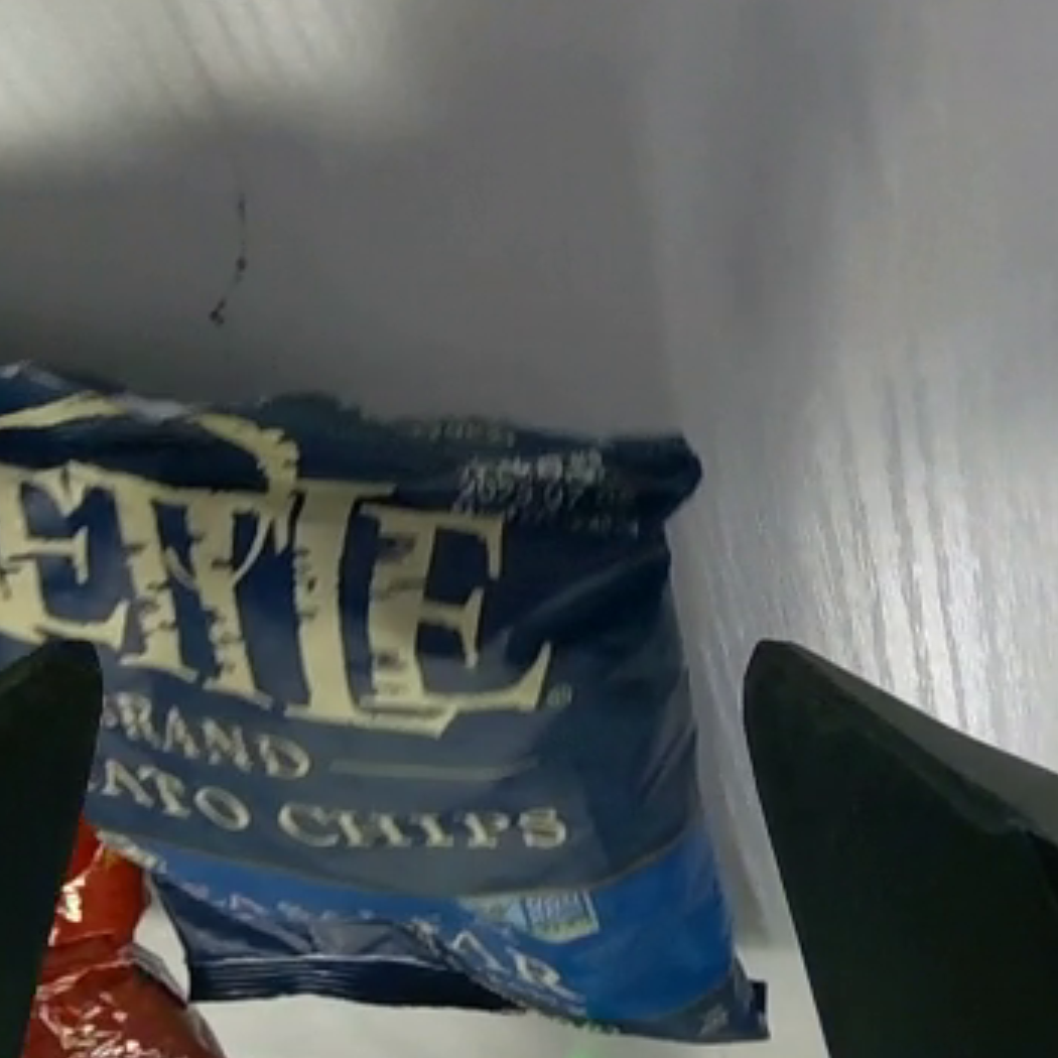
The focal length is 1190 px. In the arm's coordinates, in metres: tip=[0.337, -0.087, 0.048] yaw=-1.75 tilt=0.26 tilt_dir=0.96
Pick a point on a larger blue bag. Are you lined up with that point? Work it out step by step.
Larger blue bag: pixel (394, 760)
Where the gripper would land: (414, 653)
Gap right in the picture ≈ -0.001 m
Gap up in the picture ≈ -0.015 m
Picture right, in the arm's axes = (cos(yaw), sin(yaw)) = (cos(-1.75), sin(-1.75)) = (-0.178, -0.984)
Picture up, in the arm's axes = (-sin(yaw), cos(yaw)) = (0.984, -0.178)
Move = gap right * picture right + gap up * picture up = -0.001 * (-0.178, -0.984) + (-0.015) * (0.984, -0.178) = (-0.015, 0.004) m
Goal = tip + move = (0.337, -0.087) + (-0.015, 0.004) = (0.322, -0.083) m
Length of the move = sqrt((-0.015)^2 + 0.004^2) = 0.016 m
Lined up (within 0.02 m)? 0.016 < 0.02, so yes
